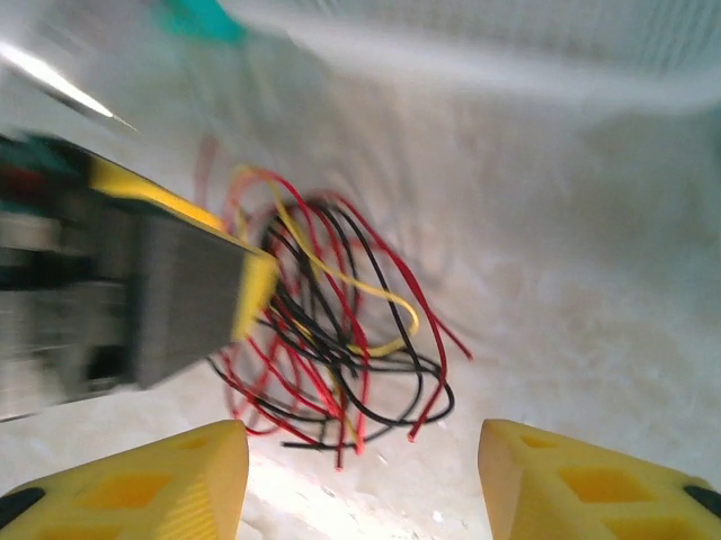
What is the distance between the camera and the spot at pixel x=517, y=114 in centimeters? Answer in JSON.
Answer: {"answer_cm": 29.2}
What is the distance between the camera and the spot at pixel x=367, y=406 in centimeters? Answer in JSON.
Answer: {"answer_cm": 28.7}
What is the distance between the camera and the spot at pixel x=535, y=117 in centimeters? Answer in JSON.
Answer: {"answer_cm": 29.0}
